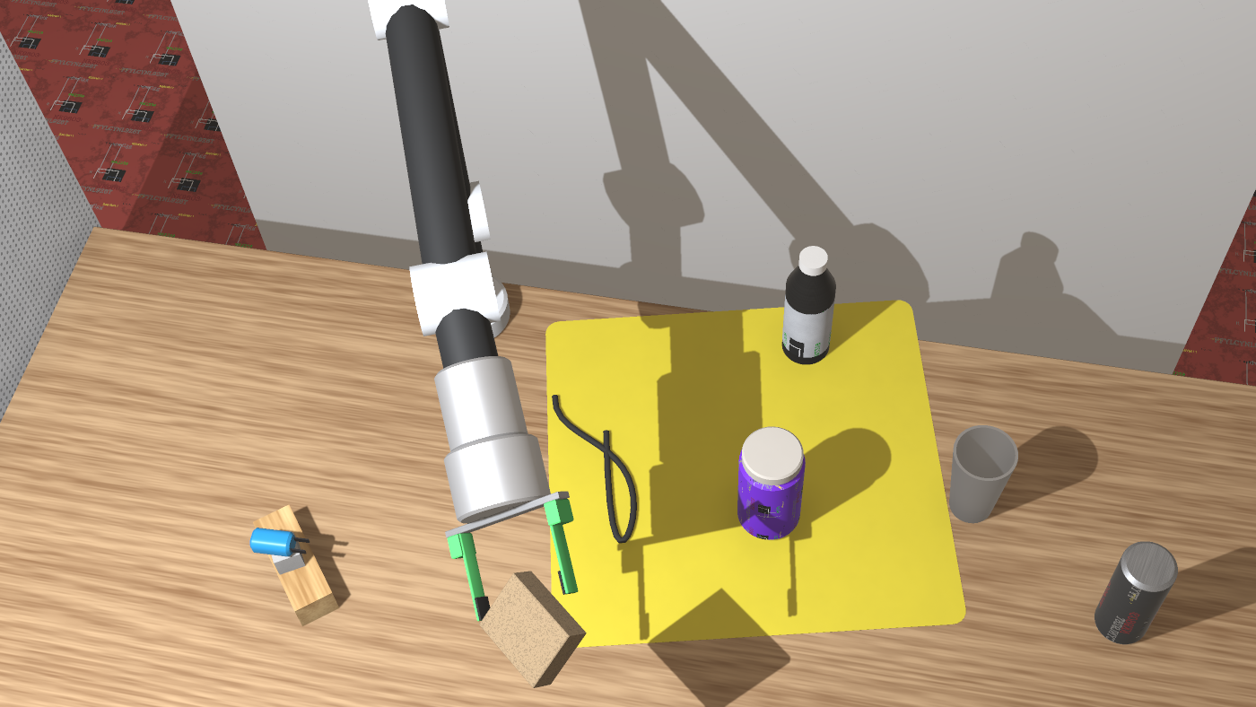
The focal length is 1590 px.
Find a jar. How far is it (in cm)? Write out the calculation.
Pixel: (771, 483)
Edges: (739, 480), (802, 486)
Size in pixels = sqrt((802 - 739)^2 + (486 - 480)^2) = 63 px
Actual size: about 6.4 cm
Distance = focal length * actual size / size in pixels = 1590 * 6.4 / 63 = 161.5 cm
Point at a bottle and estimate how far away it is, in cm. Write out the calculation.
Pixel: (808, 308)
Edges: (785, 303), (833, 307)
Size in pixels = sqrt((833 - 785)^2 + (307 - 303)^2) = 48 px
Actual size: about 5.2 cm
Distance = focal length * actual size / size in pixels = 1590 * 5.2 / 48 = 172.2 cm
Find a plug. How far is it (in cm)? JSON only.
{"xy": [274, 542], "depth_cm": 161.6}
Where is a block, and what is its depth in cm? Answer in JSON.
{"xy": [304, 580], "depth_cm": 164.8}
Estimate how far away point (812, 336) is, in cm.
176.3
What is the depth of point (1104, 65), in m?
1.900
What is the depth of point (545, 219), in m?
2.375
